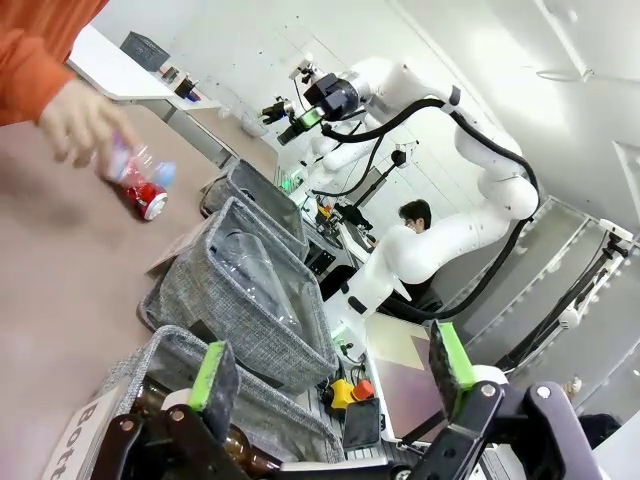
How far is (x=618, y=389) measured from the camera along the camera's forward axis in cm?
181.3

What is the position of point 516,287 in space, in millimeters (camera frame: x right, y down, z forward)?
(1844, 389, 3043)

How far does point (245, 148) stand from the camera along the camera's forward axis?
6.569 feet

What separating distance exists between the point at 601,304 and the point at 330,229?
234.8 centimetres

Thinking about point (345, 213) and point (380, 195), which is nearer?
point (345, 213)

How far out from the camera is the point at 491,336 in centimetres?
296.9

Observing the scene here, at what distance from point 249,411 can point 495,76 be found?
3.234 metres

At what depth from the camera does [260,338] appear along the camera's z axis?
376 mm

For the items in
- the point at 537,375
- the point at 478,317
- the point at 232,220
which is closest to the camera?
the point at 232,220

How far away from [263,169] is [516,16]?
1.997 meters

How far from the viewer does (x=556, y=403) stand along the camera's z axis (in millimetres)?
78

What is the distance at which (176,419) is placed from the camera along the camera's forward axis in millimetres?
90

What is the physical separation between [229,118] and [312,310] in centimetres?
213.7

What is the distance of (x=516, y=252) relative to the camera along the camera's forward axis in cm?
327.9

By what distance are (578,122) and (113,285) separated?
3021 millimetres

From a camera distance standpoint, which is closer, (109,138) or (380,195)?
(109,138)

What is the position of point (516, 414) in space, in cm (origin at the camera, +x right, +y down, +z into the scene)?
(5.5, 4.7, 8.4)

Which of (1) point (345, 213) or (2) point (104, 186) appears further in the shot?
(1) point (345, 213)

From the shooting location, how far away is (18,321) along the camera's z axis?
23.1 centimetres

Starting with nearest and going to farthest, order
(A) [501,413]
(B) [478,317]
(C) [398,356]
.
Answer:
(A) [501,413] → (C) [398,356] → (B) [478,317]

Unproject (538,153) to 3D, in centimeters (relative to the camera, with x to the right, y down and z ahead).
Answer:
(212.6, -89.9, 300.2)

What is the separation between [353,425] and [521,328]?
273.7cm

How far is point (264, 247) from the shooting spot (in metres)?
0.645
